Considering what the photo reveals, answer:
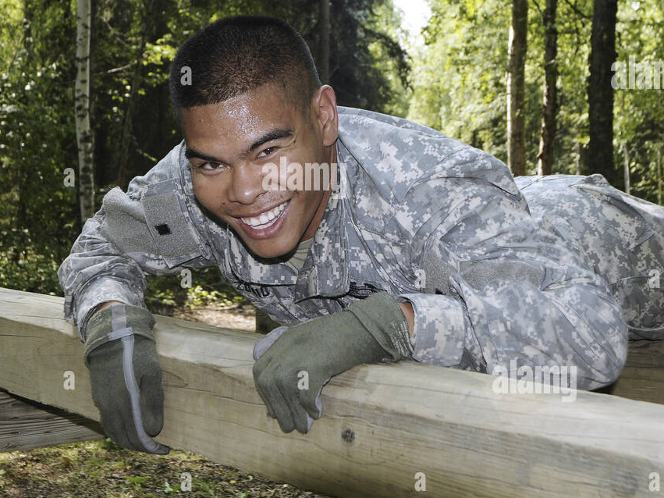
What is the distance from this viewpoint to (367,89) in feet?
60.2

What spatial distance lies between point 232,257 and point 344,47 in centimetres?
1590

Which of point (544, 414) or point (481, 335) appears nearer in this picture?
point (544, 414)

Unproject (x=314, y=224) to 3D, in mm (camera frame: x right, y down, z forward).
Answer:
(-49, -70, 2251)

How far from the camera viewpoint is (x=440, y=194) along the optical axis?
1926 millimetres

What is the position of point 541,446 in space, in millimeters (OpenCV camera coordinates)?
(301, 284, 1170)

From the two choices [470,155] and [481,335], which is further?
[470,155]

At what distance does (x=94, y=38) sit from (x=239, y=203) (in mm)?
14609

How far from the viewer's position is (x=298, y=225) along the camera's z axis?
2062mm

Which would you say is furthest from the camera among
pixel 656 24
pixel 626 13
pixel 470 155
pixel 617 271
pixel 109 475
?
pixel 626 13

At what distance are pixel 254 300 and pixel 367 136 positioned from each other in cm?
83

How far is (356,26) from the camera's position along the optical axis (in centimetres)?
1799

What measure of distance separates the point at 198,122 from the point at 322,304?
793 mm

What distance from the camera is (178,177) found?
249 cm

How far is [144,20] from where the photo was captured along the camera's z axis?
50.2ft

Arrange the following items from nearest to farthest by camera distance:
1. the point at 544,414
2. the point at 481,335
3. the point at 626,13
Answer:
the point at 544,414 → the point at 481,335 → the point at 626,13

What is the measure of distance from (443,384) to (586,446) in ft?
0.97

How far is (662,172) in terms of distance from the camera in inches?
1244

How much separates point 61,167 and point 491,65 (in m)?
13.4

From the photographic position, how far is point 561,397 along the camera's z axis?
1251 mm

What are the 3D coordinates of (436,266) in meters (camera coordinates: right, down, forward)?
(0.25, 0.04, 1.89)

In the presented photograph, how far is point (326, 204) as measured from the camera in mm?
2244

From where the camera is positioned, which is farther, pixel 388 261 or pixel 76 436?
pixel 76 436
